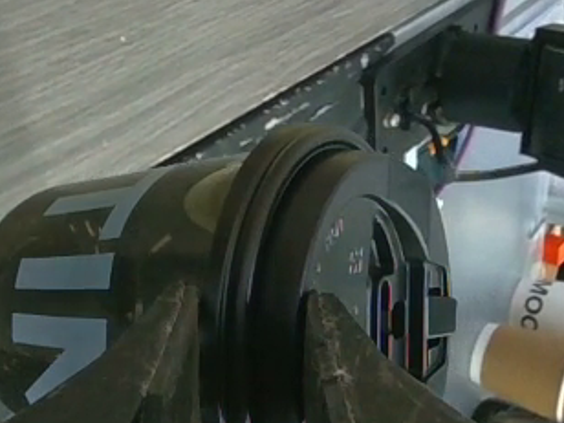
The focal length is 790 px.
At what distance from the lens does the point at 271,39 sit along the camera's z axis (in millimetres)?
391

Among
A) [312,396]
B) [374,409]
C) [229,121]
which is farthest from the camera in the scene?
[229,121]

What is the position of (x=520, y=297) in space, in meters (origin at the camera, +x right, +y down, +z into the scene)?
(0.252, 0.091, 0.844)

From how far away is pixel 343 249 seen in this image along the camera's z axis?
0.522ft

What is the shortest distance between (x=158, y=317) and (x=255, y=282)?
0.028 metres

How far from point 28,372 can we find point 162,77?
173mm

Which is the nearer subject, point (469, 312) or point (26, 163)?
point (26, 163)

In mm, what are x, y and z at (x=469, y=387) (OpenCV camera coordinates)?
(185, 174, 790)

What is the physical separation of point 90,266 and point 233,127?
21.8 centimetres

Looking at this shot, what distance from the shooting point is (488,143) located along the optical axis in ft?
2.172

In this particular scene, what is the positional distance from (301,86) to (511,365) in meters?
0.444

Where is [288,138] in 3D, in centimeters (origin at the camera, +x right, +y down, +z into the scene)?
(0.1, -1.5, 16.3)

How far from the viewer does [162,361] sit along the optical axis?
103 millimetres

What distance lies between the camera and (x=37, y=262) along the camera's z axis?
18.5 centimetres

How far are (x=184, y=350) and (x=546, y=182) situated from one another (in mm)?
788

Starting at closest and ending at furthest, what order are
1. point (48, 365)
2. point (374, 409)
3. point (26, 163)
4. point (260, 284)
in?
1. point (374, 409)
2. point (260, 284)
3. point (48, 365)
4. point (26, 163)

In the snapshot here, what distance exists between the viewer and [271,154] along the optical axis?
0.158 m

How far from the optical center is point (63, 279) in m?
0.177

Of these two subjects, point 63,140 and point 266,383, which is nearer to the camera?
point 266,383

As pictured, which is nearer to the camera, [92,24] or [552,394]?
[92,24]

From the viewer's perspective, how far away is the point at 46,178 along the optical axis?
0.293m

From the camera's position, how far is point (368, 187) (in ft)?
0.544
